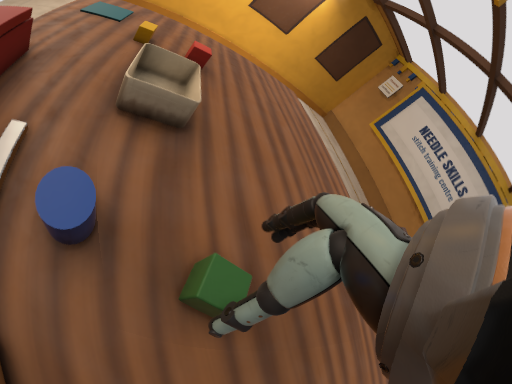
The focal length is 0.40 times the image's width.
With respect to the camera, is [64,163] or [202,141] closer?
[64,163]

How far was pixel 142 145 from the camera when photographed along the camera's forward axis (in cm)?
19.7

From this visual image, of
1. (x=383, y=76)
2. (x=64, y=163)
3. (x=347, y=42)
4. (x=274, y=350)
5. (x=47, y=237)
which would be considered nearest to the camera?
(x=47, y=237)

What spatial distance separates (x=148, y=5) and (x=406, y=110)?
5522mm

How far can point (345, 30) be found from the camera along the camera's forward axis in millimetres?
3086

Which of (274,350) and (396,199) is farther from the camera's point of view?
(396,199)

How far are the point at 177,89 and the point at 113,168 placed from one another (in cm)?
18.9

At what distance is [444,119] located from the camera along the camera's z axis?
2.753 m

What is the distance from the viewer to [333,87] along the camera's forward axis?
4.512 metres

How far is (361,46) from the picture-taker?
342.9 centimetres

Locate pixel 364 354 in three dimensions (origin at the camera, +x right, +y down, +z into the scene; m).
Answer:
(0.205, 0.308, 0.258)

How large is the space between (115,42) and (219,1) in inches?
144.15

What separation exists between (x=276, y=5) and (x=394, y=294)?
4231 mm

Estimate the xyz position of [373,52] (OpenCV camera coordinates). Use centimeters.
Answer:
(289.5, -343.7, 357.8)

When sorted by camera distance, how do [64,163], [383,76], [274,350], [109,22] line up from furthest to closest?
[383,76], [109,22], [274,350], [64,163]

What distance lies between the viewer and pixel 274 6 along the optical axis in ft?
8.424

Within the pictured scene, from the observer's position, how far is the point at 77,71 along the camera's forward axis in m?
0.164

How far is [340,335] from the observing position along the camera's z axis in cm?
24.7

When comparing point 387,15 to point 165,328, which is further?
point 387,15

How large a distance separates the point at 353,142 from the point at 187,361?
5.335m

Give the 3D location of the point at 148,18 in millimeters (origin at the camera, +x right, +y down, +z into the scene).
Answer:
(-302, -487, 363)

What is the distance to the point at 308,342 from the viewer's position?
0.204 meters

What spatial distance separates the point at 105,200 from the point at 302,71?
4.889 metres
